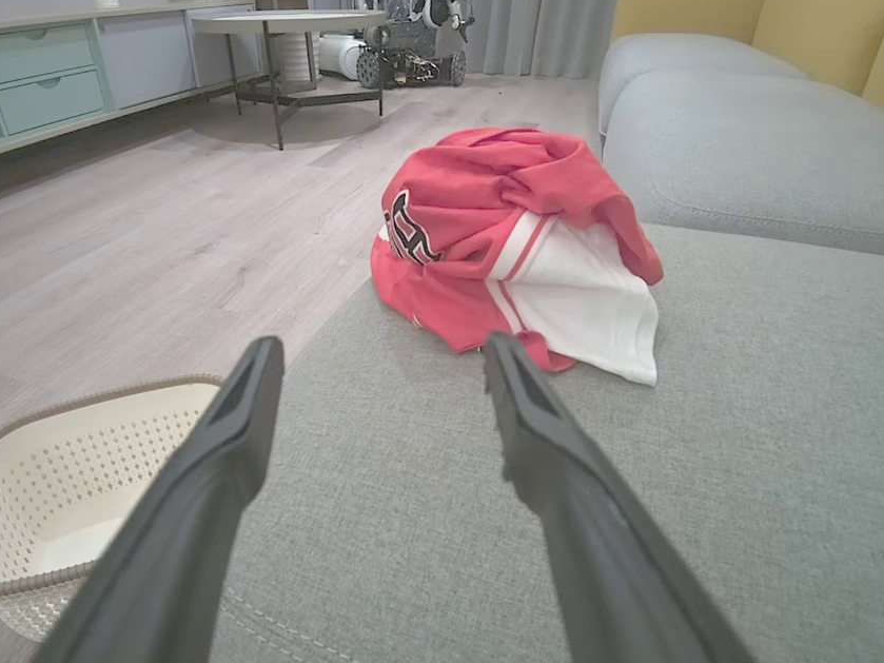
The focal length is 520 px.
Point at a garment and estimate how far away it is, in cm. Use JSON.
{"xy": [508, 231], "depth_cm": 30.1}
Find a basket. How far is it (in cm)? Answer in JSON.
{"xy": [54, 463], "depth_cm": 63.3}
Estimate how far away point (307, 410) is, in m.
0.314
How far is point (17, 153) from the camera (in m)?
2.115
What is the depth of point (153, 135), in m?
2.297
